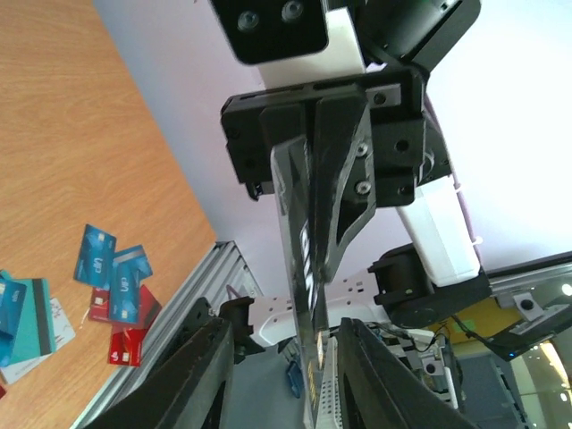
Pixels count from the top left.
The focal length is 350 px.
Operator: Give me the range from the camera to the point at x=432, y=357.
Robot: About 0.856 metres
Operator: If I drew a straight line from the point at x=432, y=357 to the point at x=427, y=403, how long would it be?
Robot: About 0.931 metres
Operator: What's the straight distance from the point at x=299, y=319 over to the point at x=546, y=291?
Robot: About 0.856 metres
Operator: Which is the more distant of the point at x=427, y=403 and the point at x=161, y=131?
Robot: The point at x=161, y=131
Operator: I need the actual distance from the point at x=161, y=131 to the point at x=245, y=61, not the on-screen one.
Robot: About 0.655 metres
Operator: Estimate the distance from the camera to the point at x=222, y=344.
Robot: About 0.086 metres
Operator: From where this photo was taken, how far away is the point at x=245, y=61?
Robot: About 0.157 metres
